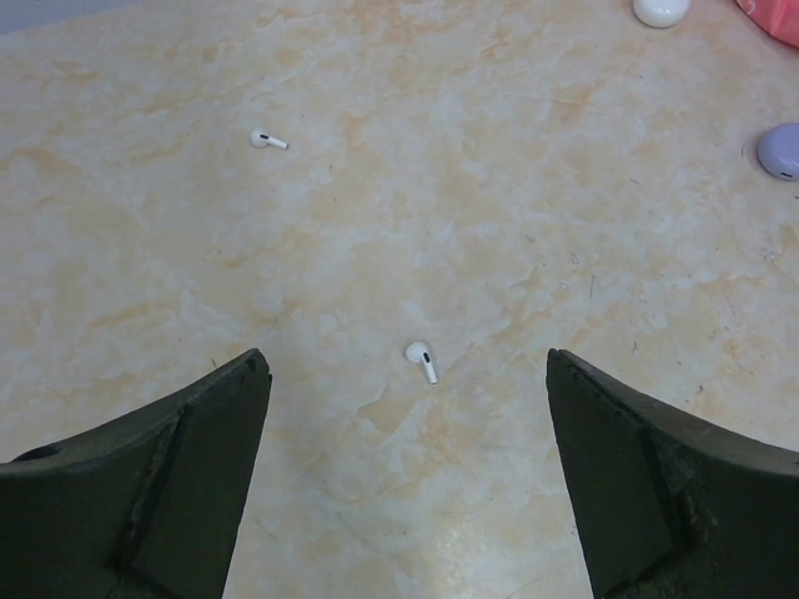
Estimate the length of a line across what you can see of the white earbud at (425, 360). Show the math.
Physical span ≈ 2.7 cm
Edge pixels: (410, 344), (435, 371)
Apparent span = √((435 − 410)² + (371 − 344)²) = 37 px
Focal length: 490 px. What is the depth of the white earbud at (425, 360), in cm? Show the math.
Depth = focal length × physical span / apparent span = 490 × 2.7 / 37 = 35.8 cm
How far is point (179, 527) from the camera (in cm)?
9.1
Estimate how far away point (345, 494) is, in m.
0.335
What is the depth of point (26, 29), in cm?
47.3
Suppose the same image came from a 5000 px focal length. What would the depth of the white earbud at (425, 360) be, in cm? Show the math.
Depth = focal length × physical span / apparent span = 5000 × 2.7 / 37 = 364.9 cm
